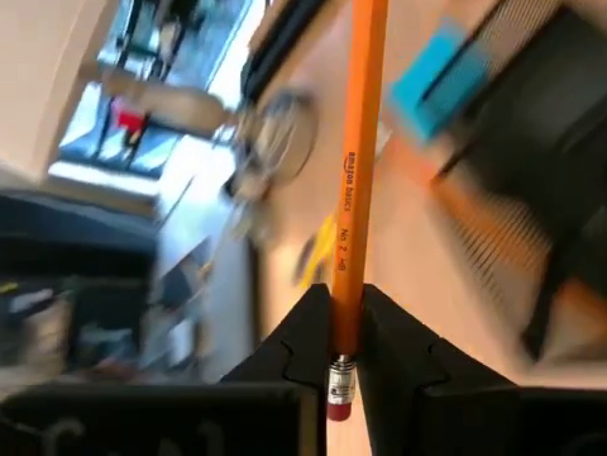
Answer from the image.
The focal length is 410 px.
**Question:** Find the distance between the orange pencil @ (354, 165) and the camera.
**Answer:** I'd say 0.089m.

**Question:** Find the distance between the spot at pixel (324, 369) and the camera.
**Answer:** I'd say 0.063m.

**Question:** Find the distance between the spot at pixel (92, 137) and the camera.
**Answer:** I'd say 4.487m.

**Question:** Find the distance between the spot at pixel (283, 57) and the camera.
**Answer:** I'd say 0.642m.

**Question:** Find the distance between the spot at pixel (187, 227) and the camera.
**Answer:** I'd say 3.686m.

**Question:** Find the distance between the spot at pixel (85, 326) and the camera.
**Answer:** I'd say 3.221m.

